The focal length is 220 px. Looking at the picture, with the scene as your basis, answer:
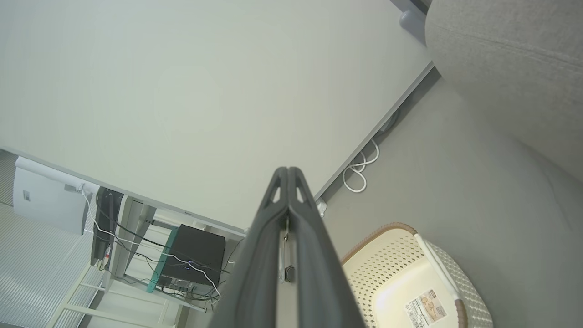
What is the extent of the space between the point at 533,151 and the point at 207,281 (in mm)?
2054

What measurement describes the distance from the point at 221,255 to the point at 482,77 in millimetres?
2270

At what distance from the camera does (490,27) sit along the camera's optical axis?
21.4 centimetres

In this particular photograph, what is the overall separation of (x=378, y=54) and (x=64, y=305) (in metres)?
3.206

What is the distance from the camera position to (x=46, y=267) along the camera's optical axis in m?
2.164

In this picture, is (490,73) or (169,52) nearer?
(490,73)

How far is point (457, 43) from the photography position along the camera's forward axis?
266 millimetres

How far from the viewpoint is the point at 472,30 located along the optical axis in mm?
239

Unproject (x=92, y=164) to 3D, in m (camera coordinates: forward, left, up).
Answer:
(0.755, 0.686, -0.006)

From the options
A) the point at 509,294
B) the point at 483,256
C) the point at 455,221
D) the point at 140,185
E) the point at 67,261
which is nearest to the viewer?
the point at 509,294

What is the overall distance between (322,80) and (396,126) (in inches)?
12.77

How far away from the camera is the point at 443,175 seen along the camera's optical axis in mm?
555

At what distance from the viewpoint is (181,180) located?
82.1 cm

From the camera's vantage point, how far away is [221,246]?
220.0 centimetres

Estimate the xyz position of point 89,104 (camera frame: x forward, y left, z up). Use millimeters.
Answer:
(641, 595, 174)

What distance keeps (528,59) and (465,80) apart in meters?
0.117

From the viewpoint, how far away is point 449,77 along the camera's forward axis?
0.335m

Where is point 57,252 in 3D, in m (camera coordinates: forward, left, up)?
(2.274, 2.502, -0.966)

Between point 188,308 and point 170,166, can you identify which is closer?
point 170,166

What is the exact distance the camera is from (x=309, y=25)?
0.565 meters

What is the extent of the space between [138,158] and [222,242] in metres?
1.712

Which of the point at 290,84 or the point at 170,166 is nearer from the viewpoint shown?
the point at 290,84

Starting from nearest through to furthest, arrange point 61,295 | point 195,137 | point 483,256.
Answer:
point 483,256, point 195,137, point 61,295
